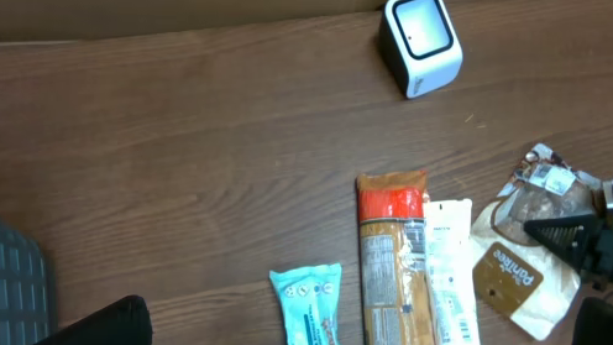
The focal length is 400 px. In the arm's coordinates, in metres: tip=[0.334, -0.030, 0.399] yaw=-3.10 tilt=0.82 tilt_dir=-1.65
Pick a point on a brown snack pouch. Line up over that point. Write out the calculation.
Brown snack pouch: at (397, 306)
Spot straight below the gripper: (310, 325)
Offset right in the picture ≈ 0.097 m
Offset up in the picture ≈ 0.022 m
Picture right, in the arm's axes = (cos(yaw), sin(yaw)) = (cos(-3.10), sin(-3.10)) = (-0.999, -0.042)
Picture up, in the arm's axes = (-sin(yaw), cos(yaw)) = (0.042, -0.999)
Move = offset right × picture right + offset up × picture up = 0.097 × (-0.999, -0.042) + 0.022 × (0.042, -0.999) = (-0.096, -0.026) m
New position = tip + move = (0.334, -0.030) + (-0.096, -0.026) = (0.238, -0.056) m
Length of the move = √((-0.096)² + (-0.026)²) = 0.099 m
Lined up already (within 0.02 m)? 0.099 ≥ 0.02, so no
